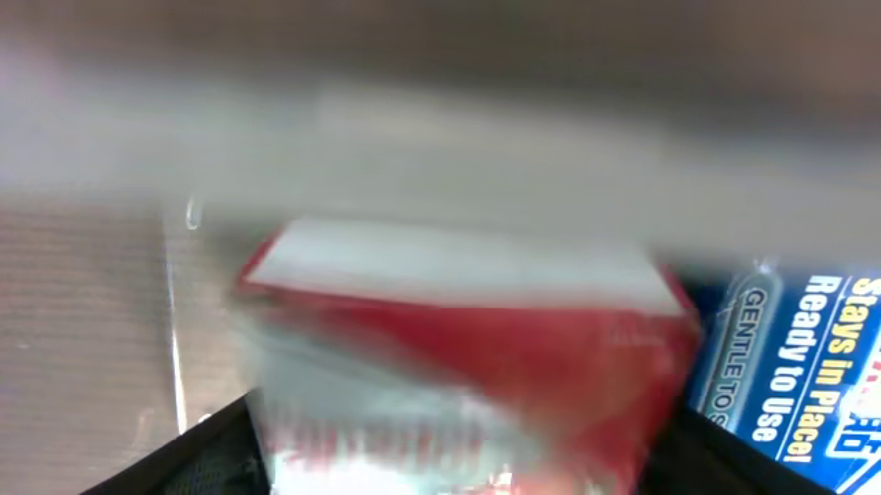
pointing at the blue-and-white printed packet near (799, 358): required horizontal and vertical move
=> 0.068 m right, 0.017 m up
